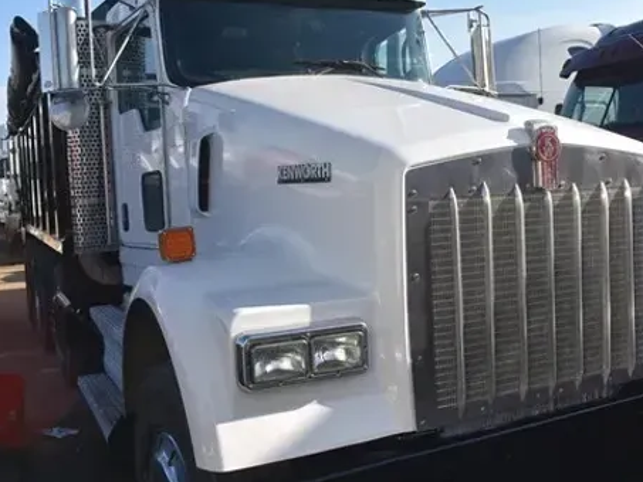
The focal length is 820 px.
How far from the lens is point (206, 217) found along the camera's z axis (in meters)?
3.75

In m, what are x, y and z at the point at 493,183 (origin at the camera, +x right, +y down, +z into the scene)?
(0.59, -0.20, 2.82)

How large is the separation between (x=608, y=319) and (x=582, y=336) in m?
0.13

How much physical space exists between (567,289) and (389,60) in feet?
6.12

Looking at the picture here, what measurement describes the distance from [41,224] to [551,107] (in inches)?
362

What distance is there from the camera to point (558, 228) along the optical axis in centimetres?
295

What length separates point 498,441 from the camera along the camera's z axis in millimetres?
2813

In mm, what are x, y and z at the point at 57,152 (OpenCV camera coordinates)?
(-1821, -613, 5669)

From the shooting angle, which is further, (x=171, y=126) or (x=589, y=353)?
(x=171, y=126)

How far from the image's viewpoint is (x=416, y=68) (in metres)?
4.46

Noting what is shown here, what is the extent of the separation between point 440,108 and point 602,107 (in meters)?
5.43

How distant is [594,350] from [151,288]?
1.68m

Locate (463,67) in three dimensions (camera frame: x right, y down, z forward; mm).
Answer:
(859, -1052, 4912)

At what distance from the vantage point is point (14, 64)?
738 cm

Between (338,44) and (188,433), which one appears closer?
(188,433)

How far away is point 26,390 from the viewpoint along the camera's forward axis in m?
6.12

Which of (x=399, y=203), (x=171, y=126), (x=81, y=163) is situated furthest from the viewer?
(x=81, y=163)

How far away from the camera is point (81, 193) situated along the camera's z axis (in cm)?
510

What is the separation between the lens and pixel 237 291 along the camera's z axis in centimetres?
284

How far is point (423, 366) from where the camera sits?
2.77m

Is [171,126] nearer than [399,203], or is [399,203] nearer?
[399,203]

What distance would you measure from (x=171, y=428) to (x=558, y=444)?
138 cm

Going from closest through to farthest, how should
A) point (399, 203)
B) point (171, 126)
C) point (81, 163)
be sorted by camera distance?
point (399, 203)
point (171, 126)
point (81, 163)
